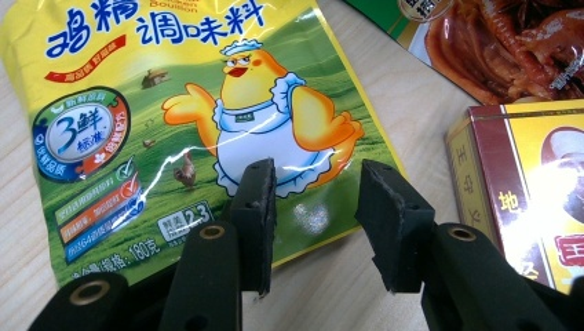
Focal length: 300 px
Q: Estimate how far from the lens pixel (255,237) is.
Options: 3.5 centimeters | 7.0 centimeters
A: 7.0 centimeters
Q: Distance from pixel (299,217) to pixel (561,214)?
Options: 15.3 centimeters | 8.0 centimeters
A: 8.0 centimeters
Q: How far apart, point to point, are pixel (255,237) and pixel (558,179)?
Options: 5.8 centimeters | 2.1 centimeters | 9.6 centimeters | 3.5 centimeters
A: 9.6 centimeters
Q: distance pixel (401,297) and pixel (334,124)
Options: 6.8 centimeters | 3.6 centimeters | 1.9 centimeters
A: 6.8 centimeters
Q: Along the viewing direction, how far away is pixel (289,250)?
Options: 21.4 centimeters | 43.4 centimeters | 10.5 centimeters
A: 10.5 centimeters
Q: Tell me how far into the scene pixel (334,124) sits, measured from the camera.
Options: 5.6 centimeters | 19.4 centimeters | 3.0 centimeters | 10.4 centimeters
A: 10.4 centimeters
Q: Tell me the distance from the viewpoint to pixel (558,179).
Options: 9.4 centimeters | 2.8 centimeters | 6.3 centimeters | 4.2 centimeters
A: 9.4 centimeters
